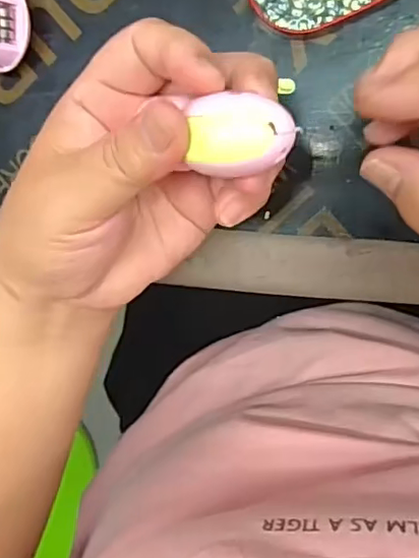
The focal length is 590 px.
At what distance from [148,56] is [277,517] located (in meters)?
0.180

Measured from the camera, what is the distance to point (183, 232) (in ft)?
0.857

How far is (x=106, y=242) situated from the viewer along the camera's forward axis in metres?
0.229

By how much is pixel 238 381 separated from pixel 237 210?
0.542ft

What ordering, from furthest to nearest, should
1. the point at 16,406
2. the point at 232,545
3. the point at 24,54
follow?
the point at 24,54
the point at 16,406
the point at 232,545

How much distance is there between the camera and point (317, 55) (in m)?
0.298

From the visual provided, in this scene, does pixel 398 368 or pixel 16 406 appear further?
pixel 398 368

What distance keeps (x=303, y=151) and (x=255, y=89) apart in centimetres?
11.2

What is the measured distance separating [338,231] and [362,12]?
0.115m

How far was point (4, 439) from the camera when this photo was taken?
0.292 meters

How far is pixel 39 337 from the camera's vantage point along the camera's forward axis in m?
0.274

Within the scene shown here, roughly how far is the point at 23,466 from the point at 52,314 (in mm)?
84

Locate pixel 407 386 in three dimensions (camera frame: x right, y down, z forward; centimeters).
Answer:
(11.0, 5.9, 33.1)

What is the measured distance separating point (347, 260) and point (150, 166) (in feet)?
0.458

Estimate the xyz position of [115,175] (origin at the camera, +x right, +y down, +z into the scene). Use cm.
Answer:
(-3.3, -3.7, 20.6)

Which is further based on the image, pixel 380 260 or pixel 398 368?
pixel 398 368

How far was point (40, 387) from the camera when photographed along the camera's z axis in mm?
290

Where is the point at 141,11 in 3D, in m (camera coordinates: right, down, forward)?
(-0.038, -0.147, 0.310)

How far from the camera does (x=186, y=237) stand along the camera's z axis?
26.2cm

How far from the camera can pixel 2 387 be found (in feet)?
0.922

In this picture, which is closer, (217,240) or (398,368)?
(217,240)

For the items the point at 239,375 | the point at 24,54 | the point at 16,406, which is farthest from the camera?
the point at 239,375

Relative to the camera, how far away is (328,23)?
0.945ft
